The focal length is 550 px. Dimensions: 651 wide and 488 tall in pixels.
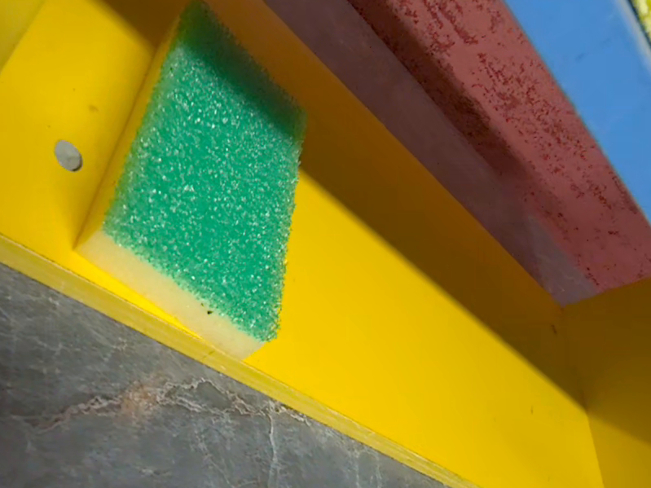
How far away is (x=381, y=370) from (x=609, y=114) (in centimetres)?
17.9

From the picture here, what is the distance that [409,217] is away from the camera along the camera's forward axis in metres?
0.350

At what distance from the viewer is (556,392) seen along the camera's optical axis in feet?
1.473

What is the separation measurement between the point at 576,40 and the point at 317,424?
0.576ft

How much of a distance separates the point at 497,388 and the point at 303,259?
18.0cm

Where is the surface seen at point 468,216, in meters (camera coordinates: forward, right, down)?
(0.437, 0.097, -0.016)

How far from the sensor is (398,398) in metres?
0.267

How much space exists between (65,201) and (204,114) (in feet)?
0.197

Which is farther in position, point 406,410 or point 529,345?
point 529,345

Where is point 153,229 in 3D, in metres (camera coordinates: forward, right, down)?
(0.159, -0.052, -0.004)

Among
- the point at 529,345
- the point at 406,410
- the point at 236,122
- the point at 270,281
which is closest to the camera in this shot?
the point at 270,281

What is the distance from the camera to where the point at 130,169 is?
16.2 centimetres

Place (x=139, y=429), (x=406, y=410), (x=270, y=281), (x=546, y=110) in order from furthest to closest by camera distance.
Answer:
(x=546, y=110) → (x=406, y=410) → (x=270, y=281) → (x=139, y=429)

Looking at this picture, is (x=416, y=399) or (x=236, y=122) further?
(x=416, y=399)

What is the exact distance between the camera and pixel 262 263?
19.1cm

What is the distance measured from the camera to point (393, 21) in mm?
497

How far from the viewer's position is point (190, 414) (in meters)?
0.182

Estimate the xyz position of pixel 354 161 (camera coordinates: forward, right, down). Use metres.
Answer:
(0.320, 0.012, -0.041)

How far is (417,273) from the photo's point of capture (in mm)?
332

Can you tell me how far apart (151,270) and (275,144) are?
8.5 centimetres

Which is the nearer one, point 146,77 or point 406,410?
point 146,77

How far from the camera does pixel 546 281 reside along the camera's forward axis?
592mm

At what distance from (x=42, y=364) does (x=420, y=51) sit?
445 mm
